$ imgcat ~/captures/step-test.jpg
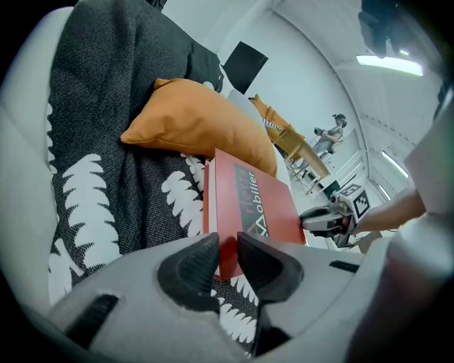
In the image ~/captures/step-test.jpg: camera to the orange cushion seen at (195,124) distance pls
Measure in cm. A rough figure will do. 13 cm.
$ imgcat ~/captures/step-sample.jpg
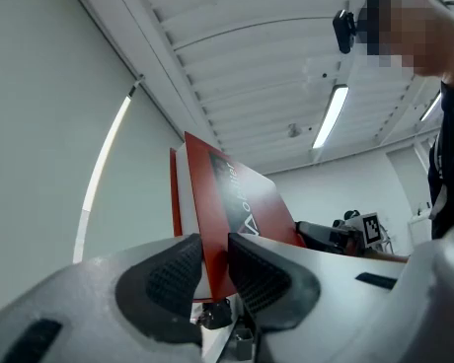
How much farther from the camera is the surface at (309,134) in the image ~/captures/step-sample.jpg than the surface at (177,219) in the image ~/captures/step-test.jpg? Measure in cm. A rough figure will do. 232 cm.
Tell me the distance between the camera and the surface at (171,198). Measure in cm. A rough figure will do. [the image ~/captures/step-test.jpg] 12 cm.
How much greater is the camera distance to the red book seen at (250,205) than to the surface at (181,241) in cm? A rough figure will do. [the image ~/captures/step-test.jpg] 6 cm.
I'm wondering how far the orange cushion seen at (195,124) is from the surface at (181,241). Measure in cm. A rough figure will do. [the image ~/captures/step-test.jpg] 14 cm.
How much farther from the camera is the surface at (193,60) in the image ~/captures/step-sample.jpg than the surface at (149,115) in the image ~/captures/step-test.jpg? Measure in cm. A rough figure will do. 105 cm.
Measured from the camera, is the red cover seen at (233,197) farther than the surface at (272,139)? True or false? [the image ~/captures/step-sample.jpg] False.
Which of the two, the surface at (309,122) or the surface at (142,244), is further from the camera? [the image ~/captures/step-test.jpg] The surface at (309,122).
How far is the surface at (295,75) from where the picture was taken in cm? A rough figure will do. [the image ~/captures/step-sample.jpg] 140 cm.
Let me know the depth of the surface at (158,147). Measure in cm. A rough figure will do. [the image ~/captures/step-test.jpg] 13 cm.
